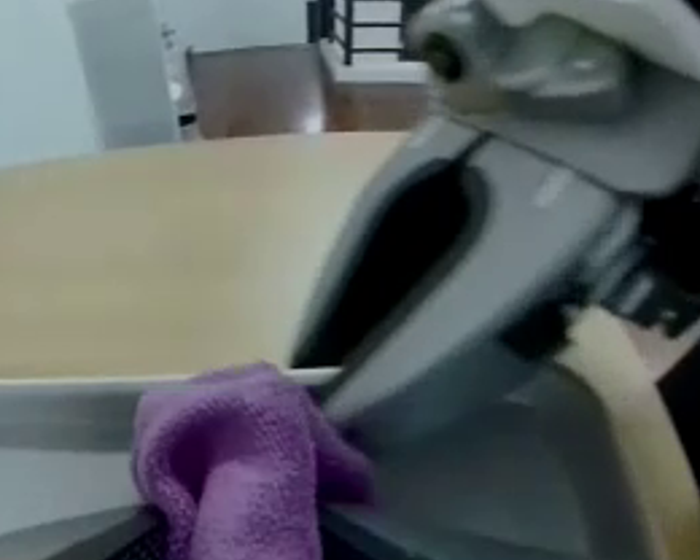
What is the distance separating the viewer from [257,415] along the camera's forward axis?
0.085m

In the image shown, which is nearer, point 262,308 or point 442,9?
point 442,9

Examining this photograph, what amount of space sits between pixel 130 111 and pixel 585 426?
1.508m

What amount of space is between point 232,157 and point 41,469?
0.261m

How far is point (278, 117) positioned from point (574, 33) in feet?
8.278

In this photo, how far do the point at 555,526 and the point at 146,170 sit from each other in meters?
0.330

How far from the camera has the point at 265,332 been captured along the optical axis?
18.6 cm

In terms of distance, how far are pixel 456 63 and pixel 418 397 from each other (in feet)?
0.307

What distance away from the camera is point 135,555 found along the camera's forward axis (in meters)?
0.064

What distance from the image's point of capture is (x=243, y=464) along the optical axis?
80mm

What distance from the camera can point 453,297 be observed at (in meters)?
0.102

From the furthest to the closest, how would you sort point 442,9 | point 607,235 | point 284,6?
1. point 284,6
2. point 442,9
3. point 607,235

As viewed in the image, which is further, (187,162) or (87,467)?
(187,162)

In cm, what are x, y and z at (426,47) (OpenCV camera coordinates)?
(2.5, -7.0, 11.8)

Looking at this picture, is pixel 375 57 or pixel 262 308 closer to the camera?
pixel 262 308

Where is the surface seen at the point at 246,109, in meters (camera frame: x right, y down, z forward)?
(-0.626, -1.118, 2.481)

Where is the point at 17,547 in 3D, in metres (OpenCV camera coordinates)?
(-0.056, 0.048, 0.047)

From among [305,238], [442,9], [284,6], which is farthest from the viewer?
[284,6]

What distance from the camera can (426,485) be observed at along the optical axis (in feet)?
0.417

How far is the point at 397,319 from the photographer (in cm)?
11.2

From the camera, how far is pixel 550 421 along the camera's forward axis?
0.145 metres

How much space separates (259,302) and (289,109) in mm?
2565

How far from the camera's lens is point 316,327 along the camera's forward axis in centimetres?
14.1
